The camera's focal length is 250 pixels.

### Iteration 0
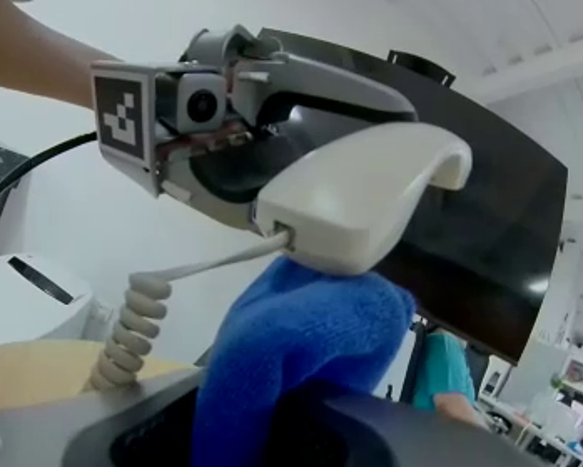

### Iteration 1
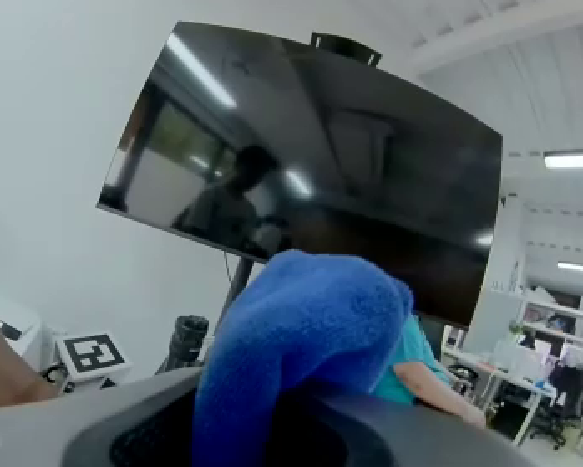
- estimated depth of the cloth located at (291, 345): 3.0 inches
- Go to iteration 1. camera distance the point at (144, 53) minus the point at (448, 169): 7.6 inches
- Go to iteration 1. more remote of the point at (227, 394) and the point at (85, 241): the point at (85, 241)
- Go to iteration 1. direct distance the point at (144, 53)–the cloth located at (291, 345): 57.4 inches
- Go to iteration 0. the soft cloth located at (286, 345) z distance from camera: 2.9 inches
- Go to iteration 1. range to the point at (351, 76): 29.5 inches
